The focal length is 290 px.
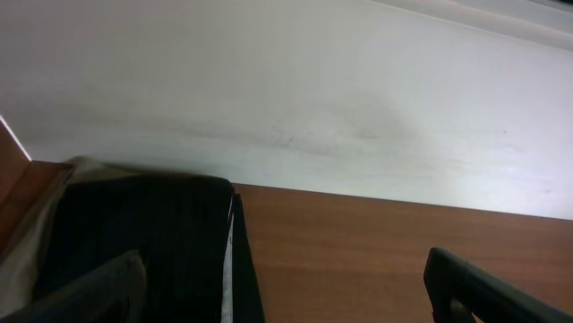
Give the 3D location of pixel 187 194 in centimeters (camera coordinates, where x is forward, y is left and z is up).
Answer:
(46.2, 16.0, -5.1)

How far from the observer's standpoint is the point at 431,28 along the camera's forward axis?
32.2 cm

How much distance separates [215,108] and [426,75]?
0.283 metres

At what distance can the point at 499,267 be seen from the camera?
0.567m

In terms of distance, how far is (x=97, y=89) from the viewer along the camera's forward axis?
0.373 metres

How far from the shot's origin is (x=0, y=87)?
1.204 feet

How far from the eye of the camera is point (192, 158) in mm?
488

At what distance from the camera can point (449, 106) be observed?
412 mm

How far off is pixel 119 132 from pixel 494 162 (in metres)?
0.633

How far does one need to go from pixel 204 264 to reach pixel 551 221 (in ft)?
2.579

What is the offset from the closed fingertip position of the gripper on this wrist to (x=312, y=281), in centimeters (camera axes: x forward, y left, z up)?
(37.7, -4.0, -15.9)

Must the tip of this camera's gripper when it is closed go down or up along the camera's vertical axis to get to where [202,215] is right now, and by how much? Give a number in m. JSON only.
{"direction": "down", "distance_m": 0.048}

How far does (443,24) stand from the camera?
0.320 meters

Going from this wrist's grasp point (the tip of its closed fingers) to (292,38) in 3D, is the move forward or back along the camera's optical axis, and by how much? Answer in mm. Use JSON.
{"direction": "forward", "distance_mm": 233}

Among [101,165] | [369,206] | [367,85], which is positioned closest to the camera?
[367,85]

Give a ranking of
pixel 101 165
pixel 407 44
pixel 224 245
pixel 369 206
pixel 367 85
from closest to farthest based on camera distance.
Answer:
pixel 407 44, pixel 367 85, pixel 224 245, pixel 101 165, pixel 369 206

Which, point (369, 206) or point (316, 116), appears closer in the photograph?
point (316, 116)

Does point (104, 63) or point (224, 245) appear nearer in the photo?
point (104, 63)

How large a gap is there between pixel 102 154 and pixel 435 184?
0.605 m

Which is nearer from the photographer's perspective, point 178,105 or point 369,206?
point 178,105

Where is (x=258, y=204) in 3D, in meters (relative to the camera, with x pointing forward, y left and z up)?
(0.534, 0.055, -0.076)

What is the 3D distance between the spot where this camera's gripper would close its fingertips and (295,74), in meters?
0.306

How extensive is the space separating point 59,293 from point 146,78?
35.0 cm

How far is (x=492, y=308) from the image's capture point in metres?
0.066

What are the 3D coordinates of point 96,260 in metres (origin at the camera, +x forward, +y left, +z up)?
(0.379, 0.253, -0.129)

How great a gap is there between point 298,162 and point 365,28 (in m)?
0.246

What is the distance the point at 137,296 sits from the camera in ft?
0.297
